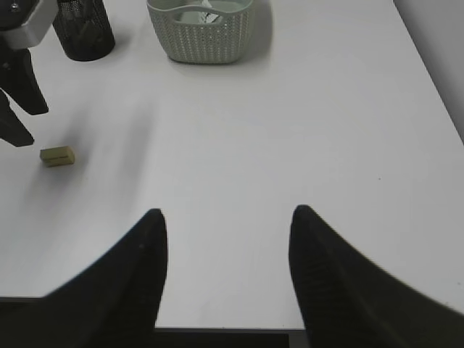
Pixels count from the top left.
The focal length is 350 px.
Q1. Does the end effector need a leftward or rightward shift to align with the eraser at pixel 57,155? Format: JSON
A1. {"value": "left"}

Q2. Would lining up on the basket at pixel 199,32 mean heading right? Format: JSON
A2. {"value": false}

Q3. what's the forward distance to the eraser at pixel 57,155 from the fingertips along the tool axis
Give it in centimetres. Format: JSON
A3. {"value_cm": 27.7}

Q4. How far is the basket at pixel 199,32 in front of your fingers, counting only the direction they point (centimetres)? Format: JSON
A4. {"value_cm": 40.4}

